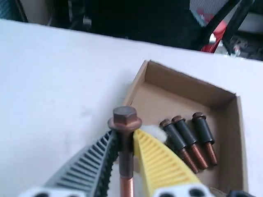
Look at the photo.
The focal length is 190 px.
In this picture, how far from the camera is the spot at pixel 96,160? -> The depth is 9.3 centimetres.
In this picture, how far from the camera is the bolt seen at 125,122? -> The depth is 10.6 centimetres.
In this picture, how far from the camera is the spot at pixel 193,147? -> The depth is 23.7 centimetres.
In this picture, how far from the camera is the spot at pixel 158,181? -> The depth is 8.0 centimetres.
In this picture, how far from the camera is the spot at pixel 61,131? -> The depth is 23.2 centimetres.
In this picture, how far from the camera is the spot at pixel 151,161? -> The depth is 9.2 centimetres.
